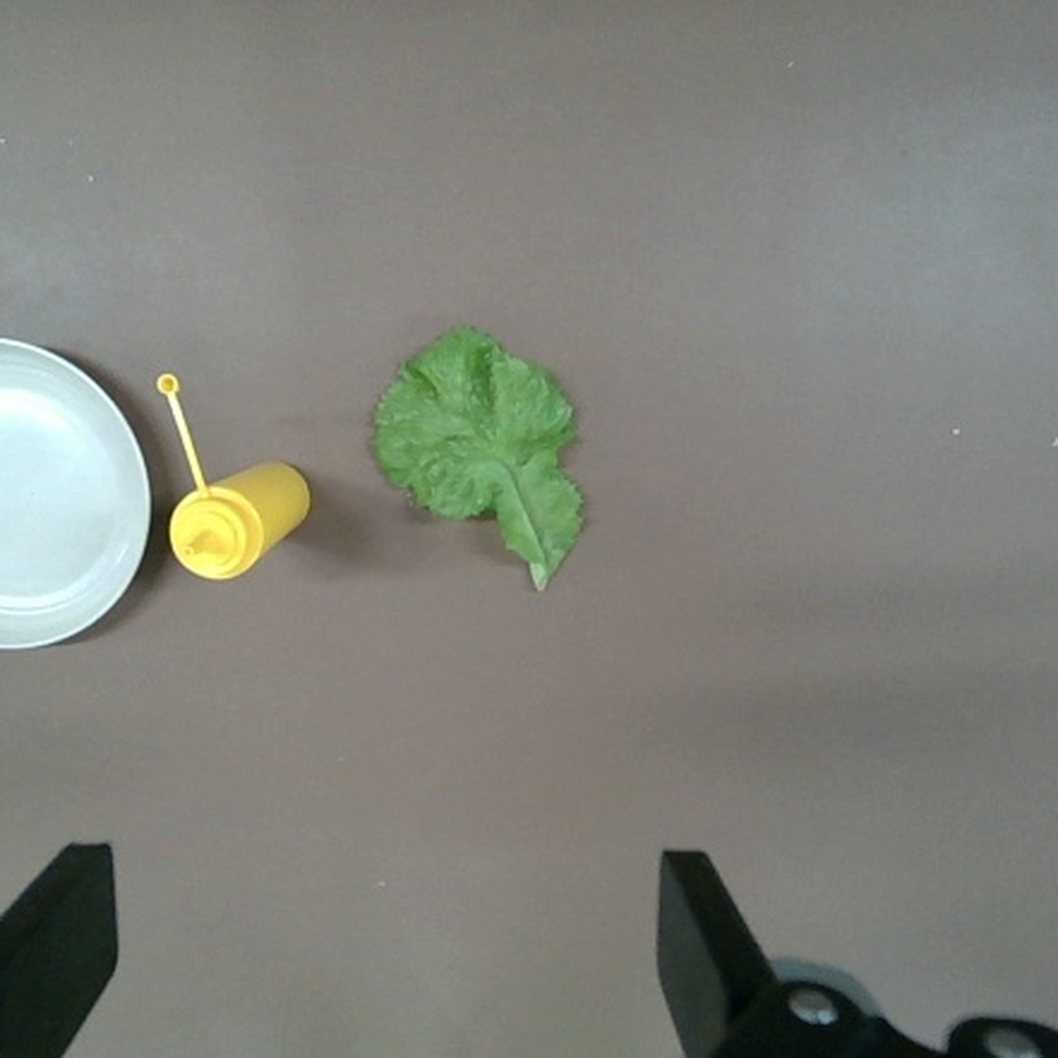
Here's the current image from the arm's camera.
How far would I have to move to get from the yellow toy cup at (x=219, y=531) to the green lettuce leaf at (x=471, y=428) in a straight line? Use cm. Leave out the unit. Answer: 18.7
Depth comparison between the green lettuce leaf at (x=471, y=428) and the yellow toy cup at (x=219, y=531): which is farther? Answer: green lettuce leaf
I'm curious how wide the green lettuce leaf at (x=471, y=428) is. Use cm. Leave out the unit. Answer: 14.0
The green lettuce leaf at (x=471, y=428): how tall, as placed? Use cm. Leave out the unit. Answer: 2.5
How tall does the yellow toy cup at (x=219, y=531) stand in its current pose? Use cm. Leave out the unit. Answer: 15.0
